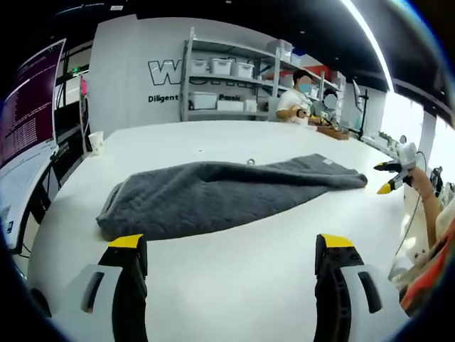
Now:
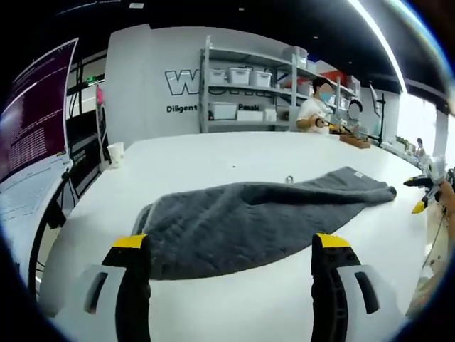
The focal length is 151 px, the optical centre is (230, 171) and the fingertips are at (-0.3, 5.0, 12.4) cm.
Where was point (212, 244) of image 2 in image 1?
[165, 212]
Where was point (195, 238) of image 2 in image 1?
[151, 207]
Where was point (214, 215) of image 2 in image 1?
[170, 188]
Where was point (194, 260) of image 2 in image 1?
[148, 224]
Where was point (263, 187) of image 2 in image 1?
[217, 166]
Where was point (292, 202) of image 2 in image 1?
[245, 181]
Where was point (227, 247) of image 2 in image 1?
[177, 215]
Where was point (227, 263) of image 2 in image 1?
[175, 228]
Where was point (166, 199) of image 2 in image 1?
[134, 177]
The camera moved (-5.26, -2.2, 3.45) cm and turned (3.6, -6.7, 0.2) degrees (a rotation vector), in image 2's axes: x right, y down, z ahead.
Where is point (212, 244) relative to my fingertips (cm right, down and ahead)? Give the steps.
In image 1: (165, 212)
Lens distortion: too large to triangulate
Depth by eye ≈ 19.2 cm
Right of the camera ≈ -2.6 cm
Down from the camera ≈ 10.1 cm
Offset = (right, down, depth) - fingertips = (-2.6, 10.1, 19.2) - (-0.3, 5.0, 12.4) = (-2.3, 5.1, 6.8) cm
Between the fingers? no
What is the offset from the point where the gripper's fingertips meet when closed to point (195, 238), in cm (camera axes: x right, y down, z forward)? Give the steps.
In image 1: (151, 207)
Lens distortion: too large to triangulate
Depth by eye ≈ 20.0 cm
Right of the camera ≈ -5.1 cm
Down from the camera ≈ 9.8 cm
Offset = (right, down, depth) - fingertips = (-5.1, 9.8, 20.0) - (-0.3, 5.0, 12.4) = (-4.8, 4.8, 7.6) cm
Between the fingers? no
